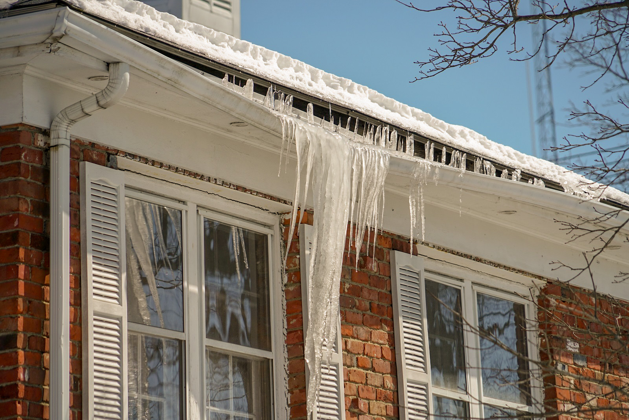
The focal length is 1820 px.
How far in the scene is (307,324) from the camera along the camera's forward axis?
423 inches

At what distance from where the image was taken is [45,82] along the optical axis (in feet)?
29.1

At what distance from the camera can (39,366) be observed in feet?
26.8

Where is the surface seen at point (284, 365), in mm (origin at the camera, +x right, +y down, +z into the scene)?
(-176, 922, 10781)

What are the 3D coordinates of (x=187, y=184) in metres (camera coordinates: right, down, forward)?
(-0.72, -0.15, 10.28)

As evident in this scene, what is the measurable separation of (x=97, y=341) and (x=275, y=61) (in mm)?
3820

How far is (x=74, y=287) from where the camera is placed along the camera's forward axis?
338 inches

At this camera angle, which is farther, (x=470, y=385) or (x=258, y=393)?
(x=470, y=385)

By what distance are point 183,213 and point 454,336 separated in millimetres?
3379

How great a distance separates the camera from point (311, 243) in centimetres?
1111

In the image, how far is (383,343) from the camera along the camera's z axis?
1183 centimetres

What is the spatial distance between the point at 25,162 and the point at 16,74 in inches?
17.1

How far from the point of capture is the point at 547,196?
40.7 feet

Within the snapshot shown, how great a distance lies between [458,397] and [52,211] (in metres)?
4.88

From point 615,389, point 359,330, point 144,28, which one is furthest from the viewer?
point 359,330

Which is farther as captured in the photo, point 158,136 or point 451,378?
point 451,378

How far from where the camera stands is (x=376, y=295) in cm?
1195

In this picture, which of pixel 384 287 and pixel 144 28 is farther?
pixel 384 287

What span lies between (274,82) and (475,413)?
3.28 meters

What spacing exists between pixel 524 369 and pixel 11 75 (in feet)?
19.5

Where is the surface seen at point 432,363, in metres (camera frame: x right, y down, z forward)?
(0.81, 1.05, 12.52)

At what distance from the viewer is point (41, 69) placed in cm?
869

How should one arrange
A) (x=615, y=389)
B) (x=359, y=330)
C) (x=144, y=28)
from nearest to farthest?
(x=615, y=389)
(x=144, y=28)
(x=359, y=330)
